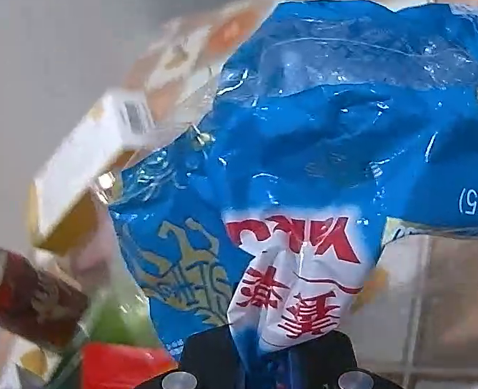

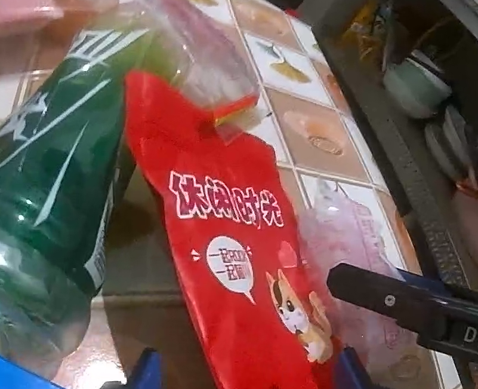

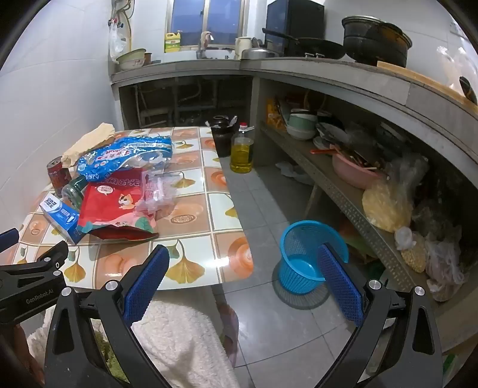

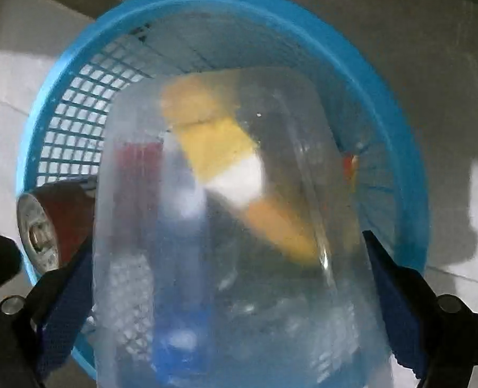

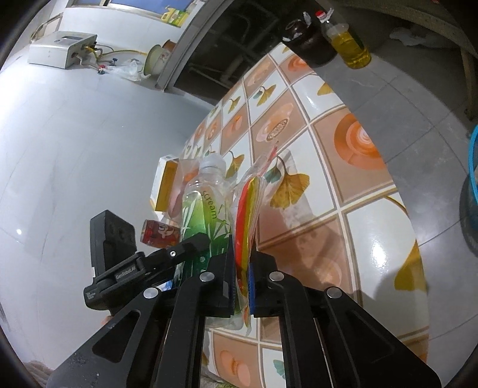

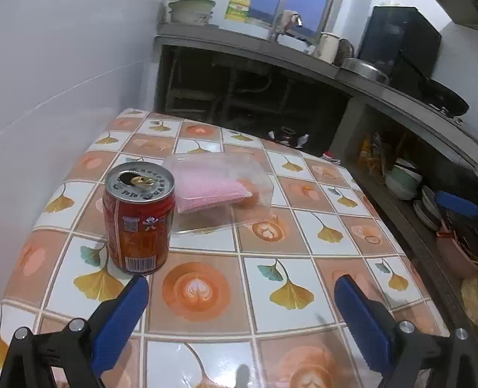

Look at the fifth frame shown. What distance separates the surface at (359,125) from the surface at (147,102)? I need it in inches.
41.1

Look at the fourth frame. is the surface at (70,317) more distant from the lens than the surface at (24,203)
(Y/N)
N

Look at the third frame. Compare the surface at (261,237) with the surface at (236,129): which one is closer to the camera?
surface at (261,237)

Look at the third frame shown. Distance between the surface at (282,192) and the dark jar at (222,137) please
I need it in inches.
23.4

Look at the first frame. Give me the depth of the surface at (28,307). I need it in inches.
12.4

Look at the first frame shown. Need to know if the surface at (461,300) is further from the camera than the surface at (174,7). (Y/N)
N

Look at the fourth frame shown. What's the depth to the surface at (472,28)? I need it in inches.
9.5

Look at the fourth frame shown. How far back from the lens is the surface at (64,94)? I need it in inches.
7.9

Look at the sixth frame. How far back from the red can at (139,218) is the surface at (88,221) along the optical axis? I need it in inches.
2.5

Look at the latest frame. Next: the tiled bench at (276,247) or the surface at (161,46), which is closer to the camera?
tiled bench at (276,247)

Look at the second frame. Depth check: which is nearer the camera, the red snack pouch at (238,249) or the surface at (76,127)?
surface at (76,127)

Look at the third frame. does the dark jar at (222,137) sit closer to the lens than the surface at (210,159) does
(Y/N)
N

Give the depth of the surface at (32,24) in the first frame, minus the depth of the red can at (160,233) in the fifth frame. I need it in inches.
6.3

